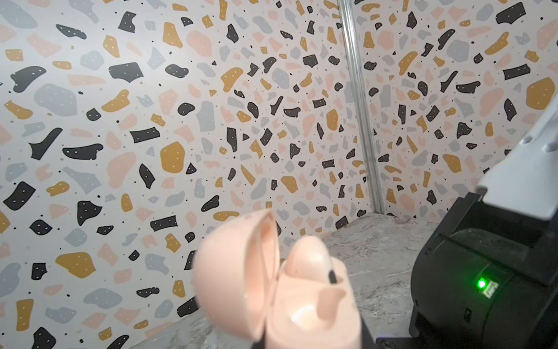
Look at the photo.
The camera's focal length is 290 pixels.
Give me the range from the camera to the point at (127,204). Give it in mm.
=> ~635 mm.
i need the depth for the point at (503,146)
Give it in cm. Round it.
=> ~67 cm.
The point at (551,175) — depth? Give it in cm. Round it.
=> ~12 cm.
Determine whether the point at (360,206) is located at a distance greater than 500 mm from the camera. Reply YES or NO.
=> YES.
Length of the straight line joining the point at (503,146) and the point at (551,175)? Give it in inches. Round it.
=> ~28 in.
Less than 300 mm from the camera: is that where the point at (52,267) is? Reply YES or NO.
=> NO.
